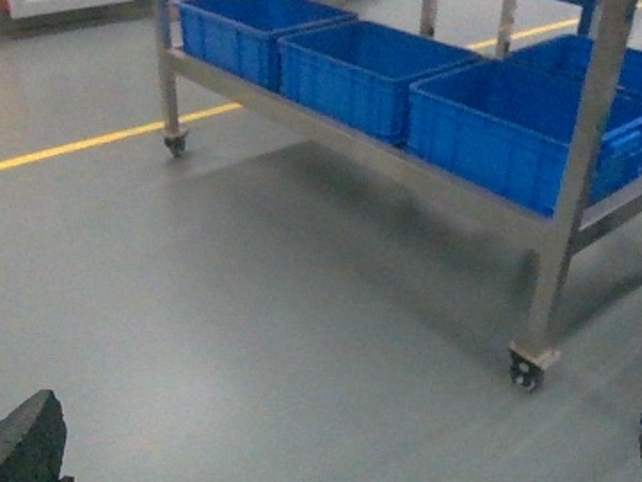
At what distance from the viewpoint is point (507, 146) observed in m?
1.433

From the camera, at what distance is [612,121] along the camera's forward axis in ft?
5.218

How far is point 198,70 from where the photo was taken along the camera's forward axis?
2.187m

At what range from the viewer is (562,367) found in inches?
64.13

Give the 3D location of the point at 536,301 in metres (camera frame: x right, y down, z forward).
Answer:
(0.428, 0.121, 1.451)

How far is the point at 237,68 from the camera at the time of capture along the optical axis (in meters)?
2.069

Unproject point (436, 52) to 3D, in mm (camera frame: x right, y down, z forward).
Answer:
(304, -497, 1906)

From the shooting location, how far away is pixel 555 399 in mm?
1543

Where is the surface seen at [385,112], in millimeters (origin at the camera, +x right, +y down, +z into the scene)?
(147, -294, 1662)

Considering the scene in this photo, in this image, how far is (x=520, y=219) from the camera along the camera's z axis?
142.0cm

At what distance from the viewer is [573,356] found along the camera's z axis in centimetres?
166.1

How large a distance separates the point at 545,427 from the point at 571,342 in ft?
0.999

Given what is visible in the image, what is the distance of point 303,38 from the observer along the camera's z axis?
1962mm

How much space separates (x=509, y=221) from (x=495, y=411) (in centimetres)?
40.0
